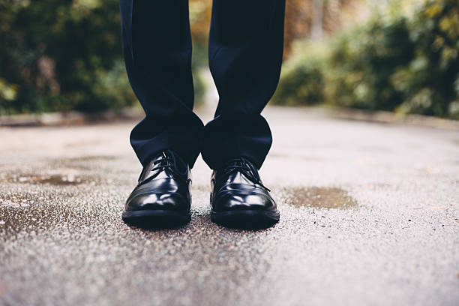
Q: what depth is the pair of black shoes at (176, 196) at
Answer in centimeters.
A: 106.7 cm.
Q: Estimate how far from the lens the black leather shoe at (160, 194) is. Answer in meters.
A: 1.064 m.
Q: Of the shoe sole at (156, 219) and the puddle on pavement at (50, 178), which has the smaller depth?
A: The shoe sole.
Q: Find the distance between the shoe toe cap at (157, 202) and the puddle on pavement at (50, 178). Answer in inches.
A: 22.0 in.
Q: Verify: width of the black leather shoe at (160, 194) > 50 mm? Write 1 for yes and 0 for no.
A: 1
